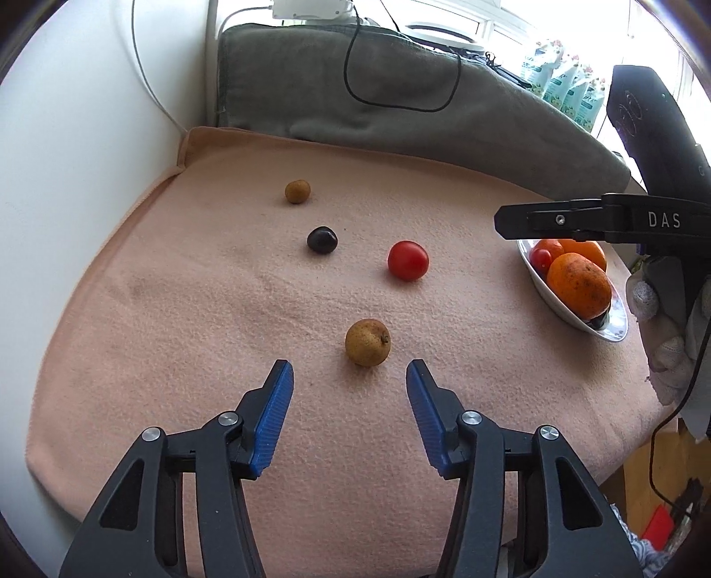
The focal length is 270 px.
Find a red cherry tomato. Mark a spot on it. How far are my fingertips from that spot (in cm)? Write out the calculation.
Where the fingertips would meet: pixel (350, 365), depth ≈ 13.1 cm
Red cherry tomato: pixel (408, 262), depth ≈ 20.5 cm
Ahead = object depth - fingertip depth = 20.5 - 13.1 = 7.4 cm
Right of the fingertips ≈ 4.4 cm
Down from the fingertips ≈ -6.0 cm
Straight-line distance = √(ahead² + right² + down²) = √(7.4² + 4.4² + (-6.0)²) = 10.5 cm
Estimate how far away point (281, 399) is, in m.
0.098
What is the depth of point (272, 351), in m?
0.157
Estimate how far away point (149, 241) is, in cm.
19.9
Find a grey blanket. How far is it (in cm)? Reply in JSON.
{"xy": [282, 85], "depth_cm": 29.1}
